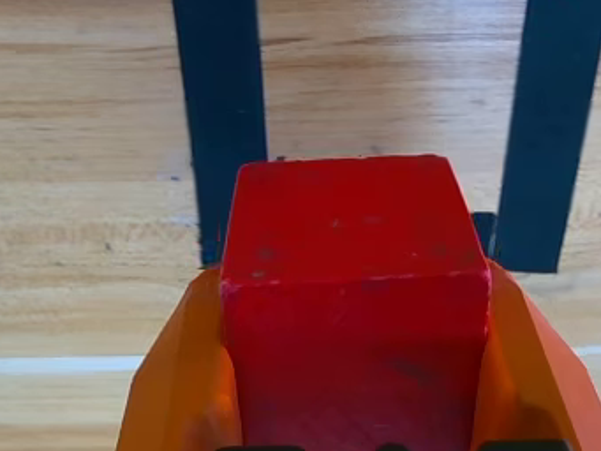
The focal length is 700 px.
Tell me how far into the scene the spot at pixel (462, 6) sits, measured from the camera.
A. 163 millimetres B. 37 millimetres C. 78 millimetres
A.
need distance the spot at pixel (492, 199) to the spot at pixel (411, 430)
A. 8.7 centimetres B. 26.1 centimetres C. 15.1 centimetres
A.
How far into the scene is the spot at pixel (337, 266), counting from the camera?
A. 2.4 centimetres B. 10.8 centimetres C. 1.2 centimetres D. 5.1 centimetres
B.
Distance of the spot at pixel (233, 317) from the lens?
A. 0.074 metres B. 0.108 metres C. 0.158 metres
B.
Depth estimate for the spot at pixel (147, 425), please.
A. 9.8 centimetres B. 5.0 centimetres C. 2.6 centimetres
A.
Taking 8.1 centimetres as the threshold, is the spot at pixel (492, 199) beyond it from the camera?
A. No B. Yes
B.
